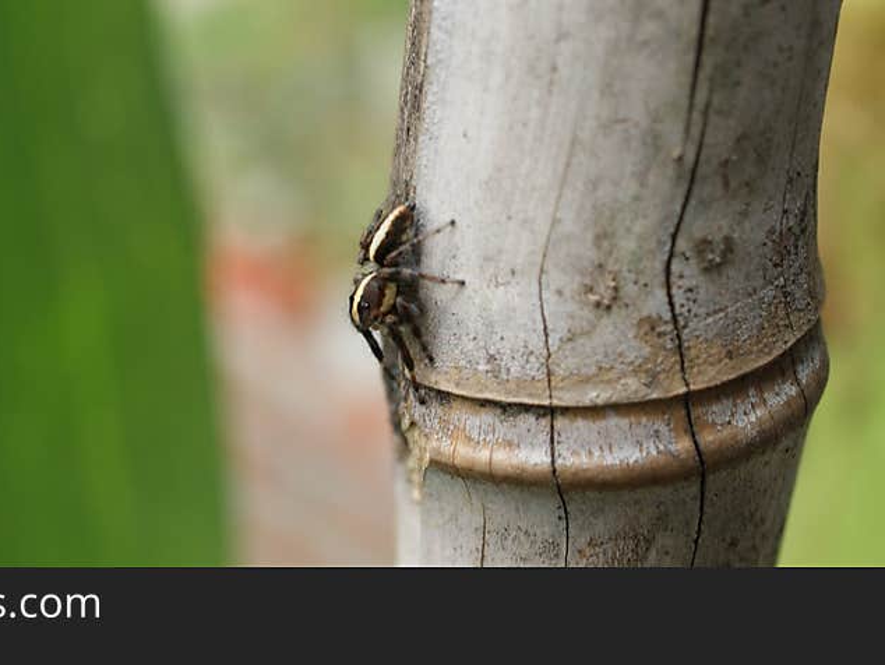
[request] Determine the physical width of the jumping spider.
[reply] 0.008m
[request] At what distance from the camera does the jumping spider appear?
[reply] 0.135m
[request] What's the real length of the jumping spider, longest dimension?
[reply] 0.013m
